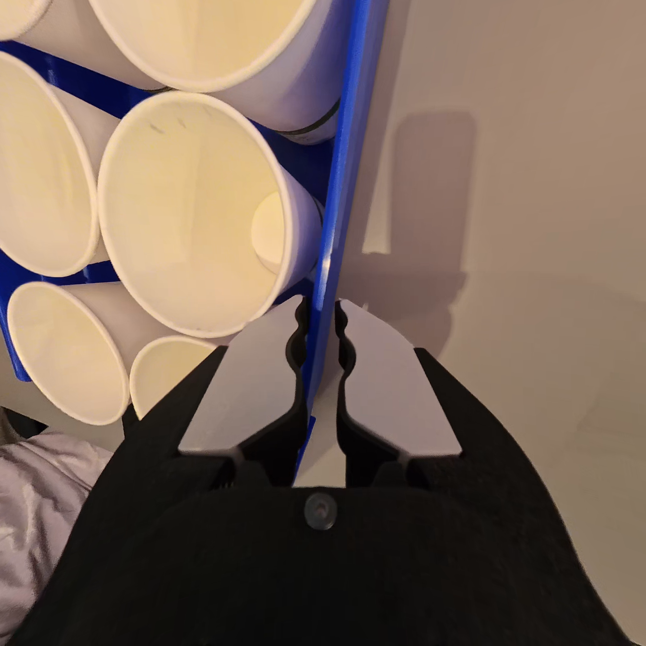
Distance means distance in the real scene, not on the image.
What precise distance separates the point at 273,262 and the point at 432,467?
13.4cm

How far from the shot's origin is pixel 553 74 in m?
0.14

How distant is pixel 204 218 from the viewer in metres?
0.14

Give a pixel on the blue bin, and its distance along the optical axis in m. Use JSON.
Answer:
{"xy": [344, 195], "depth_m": 0.103}

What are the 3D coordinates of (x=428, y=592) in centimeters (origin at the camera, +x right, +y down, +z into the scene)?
(1.6, 4.0, 4.0)

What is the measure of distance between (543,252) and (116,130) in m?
0.23

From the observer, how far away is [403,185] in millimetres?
179

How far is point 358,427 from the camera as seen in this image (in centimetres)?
6.8

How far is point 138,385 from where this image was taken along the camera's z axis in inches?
5.49

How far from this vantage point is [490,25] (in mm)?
145

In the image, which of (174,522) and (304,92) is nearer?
(174,522)

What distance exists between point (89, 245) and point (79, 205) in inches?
0.70

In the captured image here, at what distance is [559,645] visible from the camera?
0.118ft

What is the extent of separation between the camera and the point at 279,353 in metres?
0.09

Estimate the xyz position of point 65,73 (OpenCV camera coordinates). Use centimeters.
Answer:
(-15.3, -14.9, 16.1)

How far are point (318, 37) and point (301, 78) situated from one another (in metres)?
0.01

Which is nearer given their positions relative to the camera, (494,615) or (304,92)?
(494,615)

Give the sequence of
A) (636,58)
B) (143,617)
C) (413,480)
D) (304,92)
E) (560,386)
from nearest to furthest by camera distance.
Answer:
(143,617) → (413,480) → (304,92) → (636,58) → (560,386)
